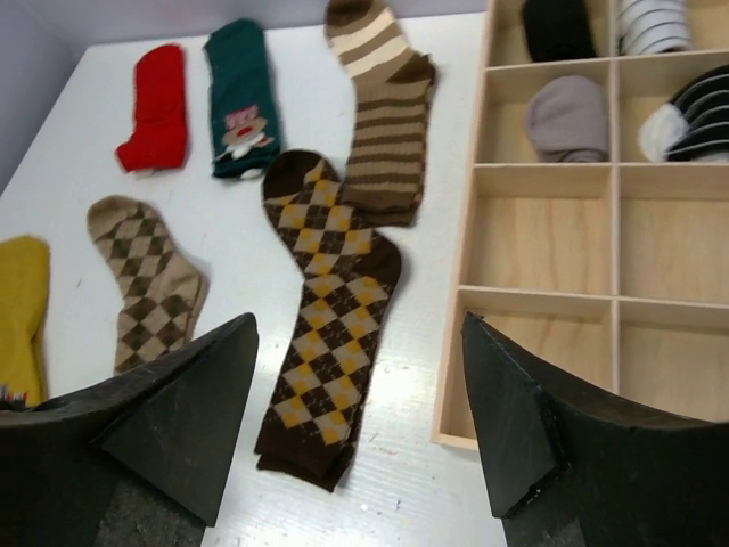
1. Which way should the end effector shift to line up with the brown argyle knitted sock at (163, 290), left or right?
Left, judging by the image.
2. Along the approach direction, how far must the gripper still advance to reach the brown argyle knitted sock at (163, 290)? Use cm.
Roughly 19.8 cm ahead of the tips.
